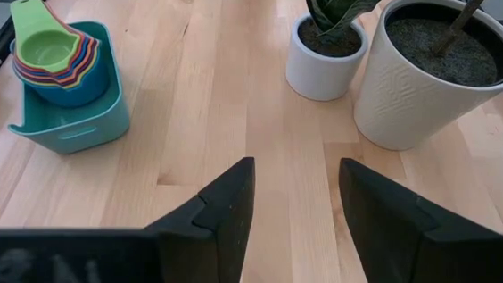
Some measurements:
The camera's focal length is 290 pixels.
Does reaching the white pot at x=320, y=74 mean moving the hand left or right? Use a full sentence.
To line up with the white pot at x=320, y=74, the gripper must shift right.

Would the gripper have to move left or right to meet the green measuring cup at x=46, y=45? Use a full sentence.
For alignment with the green measuring cup at x=46, y=45, the direction of travel is left.

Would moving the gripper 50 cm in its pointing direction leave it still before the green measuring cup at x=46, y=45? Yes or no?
No.

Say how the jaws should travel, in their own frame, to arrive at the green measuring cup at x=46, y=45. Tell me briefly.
Move 25.3 cm left, 2.6 cm up and 22.1 cm forward.

